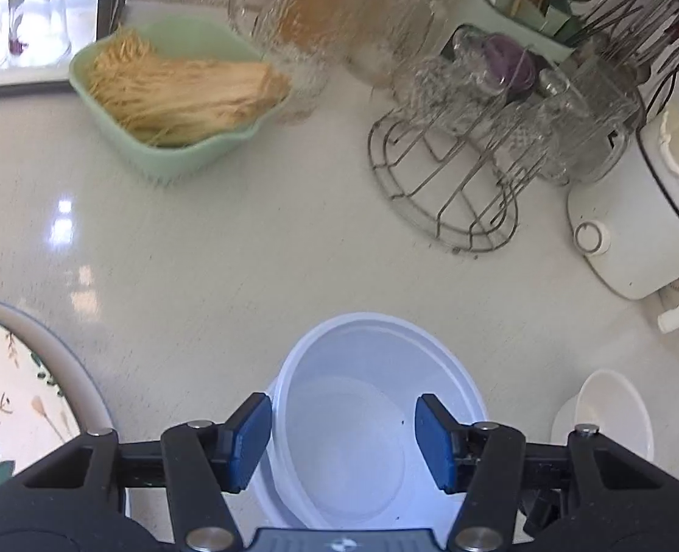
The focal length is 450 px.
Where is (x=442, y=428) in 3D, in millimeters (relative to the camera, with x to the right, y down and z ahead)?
(28, 40, 116)

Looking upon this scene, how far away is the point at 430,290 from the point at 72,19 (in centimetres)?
40.9

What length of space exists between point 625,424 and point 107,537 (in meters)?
0.42

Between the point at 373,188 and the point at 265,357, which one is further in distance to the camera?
the point at 373,188

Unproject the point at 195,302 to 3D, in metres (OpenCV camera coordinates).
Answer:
(-0.091, 0.016, 0.278)

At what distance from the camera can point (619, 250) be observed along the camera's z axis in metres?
0.42

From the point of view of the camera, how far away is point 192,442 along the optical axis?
9.0 cm

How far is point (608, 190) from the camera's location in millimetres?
424

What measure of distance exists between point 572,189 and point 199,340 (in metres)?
0.46

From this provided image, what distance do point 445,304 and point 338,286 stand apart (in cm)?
9.0

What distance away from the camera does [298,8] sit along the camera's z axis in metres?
0.33

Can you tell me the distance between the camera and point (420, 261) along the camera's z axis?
36.3cm

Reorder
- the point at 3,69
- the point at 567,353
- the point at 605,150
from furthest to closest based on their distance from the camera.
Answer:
the point at 605,150, the point at 567,353, the point at 3,69

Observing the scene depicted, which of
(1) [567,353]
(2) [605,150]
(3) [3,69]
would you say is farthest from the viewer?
(2) [605,150]

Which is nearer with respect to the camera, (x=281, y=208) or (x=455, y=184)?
(x=281, y=208)

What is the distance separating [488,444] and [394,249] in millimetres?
273

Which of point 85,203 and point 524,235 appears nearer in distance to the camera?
point 85,203

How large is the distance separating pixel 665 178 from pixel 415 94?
0.26 meters

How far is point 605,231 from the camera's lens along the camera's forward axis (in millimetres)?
422

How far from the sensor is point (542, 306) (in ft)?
1.31

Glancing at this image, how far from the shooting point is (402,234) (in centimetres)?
36.9

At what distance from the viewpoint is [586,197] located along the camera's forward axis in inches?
17.94

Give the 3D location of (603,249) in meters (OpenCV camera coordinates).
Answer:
(0.279, -0.031, 0.427)
